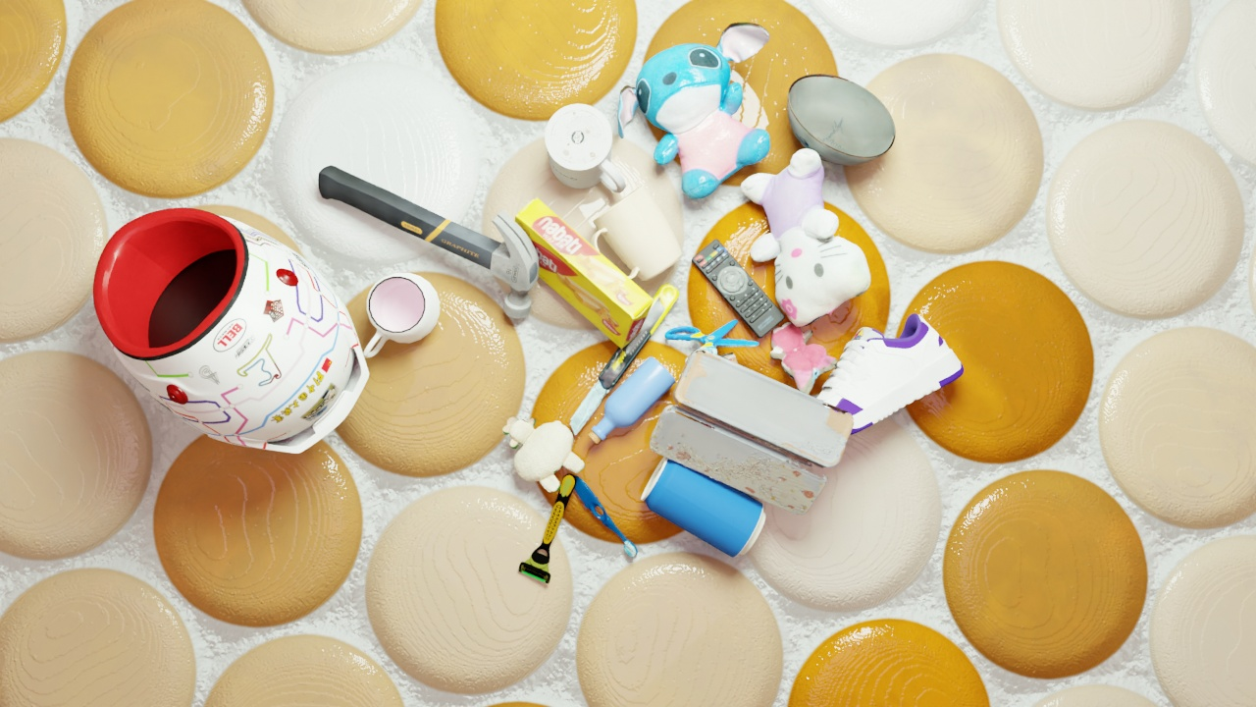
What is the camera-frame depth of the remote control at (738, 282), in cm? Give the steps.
Edge pixels: (702, 249), (773, 328)
Actual span across the view: about 14.1 cm
Span in pixels = sqrt((773 - 702)^2 + (328 - 249)^2) = 106 px
Focal length: about 900 px
Depth = focal length * actual span / span in pixels = 900 * 14.1 / 106 = 119.7 cm
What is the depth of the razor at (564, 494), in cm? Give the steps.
Edge pixels: (567, 474), (538, 581)
Actual span across the view: about 14.3 cm
Span in pixels = sqrt((567 - 538)^2 + (581 - 474)^2) = 111 px
Depth = focal length * actual span / span in pixels = 900 * 14.3 / 111 = 115.9 cm
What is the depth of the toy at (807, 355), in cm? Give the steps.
Edge pixels: (774, 329), (818, 377)
Actual span across the view: about 8.5 cm
Span in pixels = sqrt((818 - 774)^2 + (377 - 329)^2) = 65 px
Depth = focal length * actual span / span in pixels = 900 * 8.5 / 65 = 117.7 cm
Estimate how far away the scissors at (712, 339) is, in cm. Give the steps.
Edge pixels: (665, 333), (759, 344)
Actual span across the view: about 12.1 cm
Span in pixels = sqrt((759 - 665)^2 + (344 - 333)^2) = 95 px
Depth = focal length * actual span / span in pixels = 900 * 12.1 / 95 = 114.6 cm
